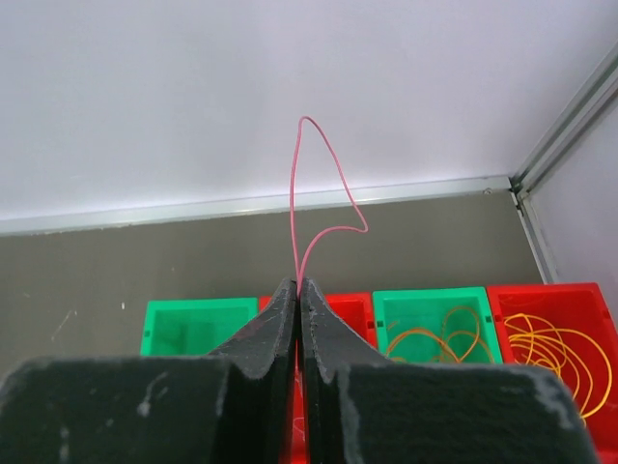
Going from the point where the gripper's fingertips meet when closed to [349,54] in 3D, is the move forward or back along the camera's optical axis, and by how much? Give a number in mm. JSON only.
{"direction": "forward", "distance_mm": 215}

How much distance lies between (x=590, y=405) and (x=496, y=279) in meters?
0.16

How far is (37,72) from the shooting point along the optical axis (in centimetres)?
35.1

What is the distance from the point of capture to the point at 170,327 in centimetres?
43.6

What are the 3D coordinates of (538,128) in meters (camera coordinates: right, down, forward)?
(0.296, -0.138, 0.484)

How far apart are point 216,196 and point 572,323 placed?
1.550 ft

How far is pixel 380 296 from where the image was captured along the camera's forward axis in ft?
1.31

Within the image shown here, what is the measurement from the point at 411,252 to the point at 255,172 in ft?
0.78

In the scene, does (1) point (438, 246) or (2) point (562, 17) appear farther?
(1) point (438, 246)

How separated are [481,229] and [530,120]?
0.494ft

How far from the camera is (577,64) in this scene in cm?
39.7

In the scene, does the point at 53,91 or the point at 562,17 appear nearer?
the point at 562,17

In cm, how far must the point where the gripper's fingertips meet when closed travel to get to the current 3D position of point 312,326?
5.5

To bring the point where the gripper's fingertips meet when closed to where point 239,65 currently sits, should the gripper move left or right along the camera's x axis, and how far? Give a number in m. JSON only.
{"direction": "left", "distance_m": 0.063}

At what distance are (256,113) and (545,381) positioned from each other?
42.3 cm

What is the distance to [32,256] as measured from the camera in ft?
1.72

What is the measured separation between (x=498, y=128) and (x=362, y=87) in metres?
0.20

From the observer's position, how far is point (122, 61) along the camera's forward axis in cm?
34.8

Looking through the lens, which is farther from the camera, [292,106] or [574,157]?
[574,157]

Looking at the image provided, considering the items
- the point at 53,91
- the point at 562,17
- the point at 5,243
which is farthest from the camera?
the point at 5,243

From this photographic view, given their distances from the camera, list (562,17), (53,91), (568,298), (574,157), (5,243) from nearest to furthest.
1. (562,17)
2. (53,91)
3. (568,298)
4. (574,157)
5. (5,243)

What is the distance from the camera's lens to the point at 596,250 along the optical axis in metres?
0.46

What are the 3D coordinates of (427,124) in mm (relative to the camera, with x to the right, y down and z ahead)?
(145, -135, 461)

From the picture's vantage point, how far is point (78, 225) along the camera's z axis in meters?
0.54

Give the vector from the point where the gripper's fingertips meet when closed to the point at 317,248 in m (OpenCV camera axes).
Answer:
(0.015, -0.002, 0.365)

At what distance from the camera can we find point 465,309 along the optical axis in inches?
16.44

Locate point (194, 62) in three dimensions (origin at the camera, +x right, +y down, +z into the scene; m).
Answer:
(-0.108, -0.164, 0.356)
